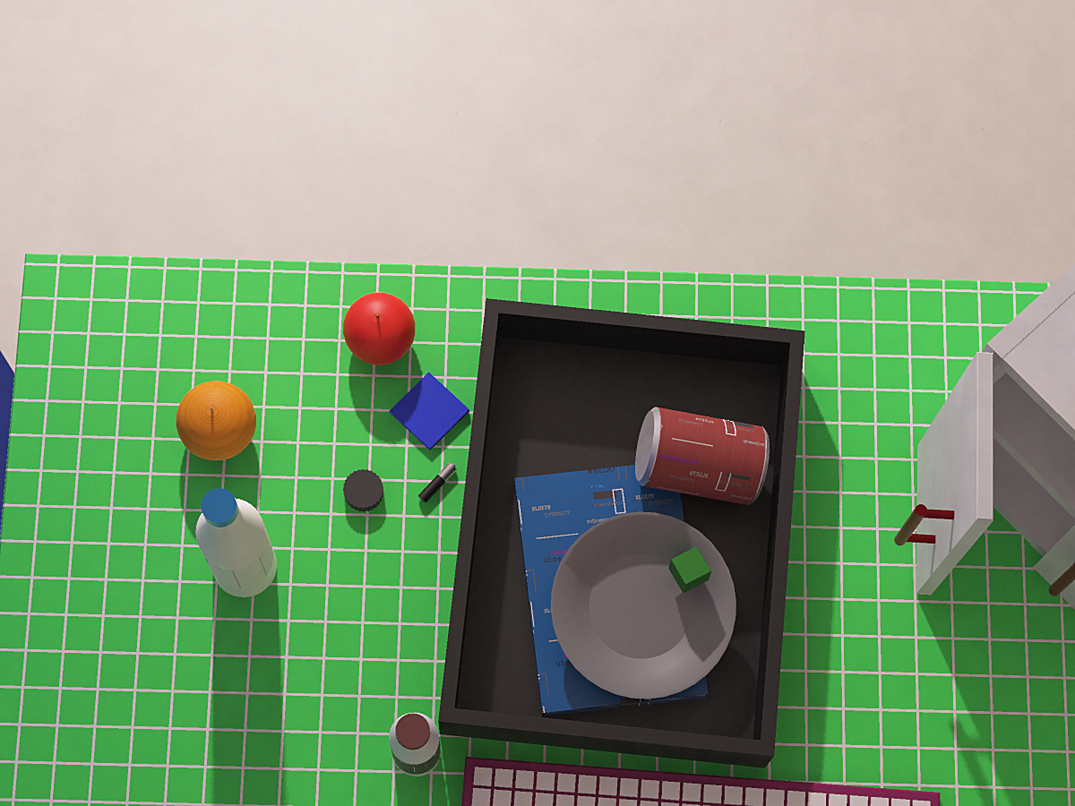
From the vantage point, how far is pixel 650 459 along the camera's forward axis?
2211 mm

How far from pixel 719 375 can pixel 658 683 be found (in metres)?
0.314

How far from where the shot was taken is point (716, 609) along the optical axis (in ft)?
7.308

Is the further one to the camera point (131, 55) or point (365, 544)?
point (131, 55)

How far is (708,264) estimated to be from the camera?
3.129m

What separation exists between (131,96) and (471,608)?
3.900 ft

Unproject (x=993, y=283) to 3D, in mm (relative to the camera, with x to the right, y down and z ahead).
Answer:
(445, -117, 2368)

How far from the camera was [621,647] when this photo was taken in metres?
2.225

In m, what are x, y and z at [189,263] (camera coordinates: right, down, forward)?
(-0.338, -0.135, 2.357)

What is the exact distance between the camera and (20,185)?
314.0 cm

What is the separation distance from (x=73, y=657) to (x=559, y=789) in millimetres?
465

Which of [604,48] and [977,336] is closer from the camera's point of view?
[977,336]

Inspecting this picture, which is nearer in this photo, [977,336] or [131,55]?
[977,336]

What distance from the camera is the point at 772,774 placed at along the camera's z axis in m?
2.227

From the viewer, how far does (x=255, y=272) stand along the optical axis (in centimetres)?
235.6

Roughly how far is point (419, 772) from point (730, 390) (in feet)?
1.548

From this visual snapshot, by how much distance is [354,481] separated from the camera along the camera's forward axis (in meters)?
2.283

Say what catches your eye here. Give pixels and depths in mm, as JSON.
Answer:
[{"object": "bottle", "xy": [415, 744], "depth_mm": 2099}, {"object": "cap", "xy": [363, 490], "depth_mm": 2281}]
